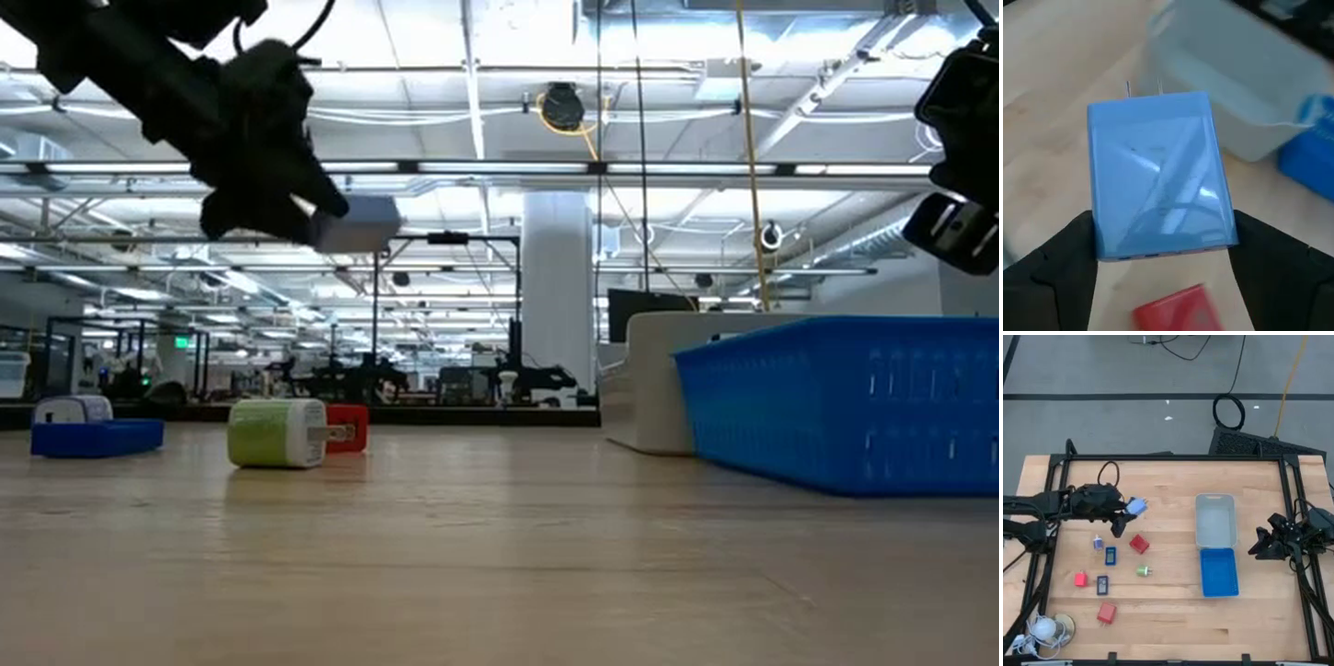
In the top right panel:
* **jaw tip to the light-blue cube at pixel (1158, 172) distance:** 2 centimeters.
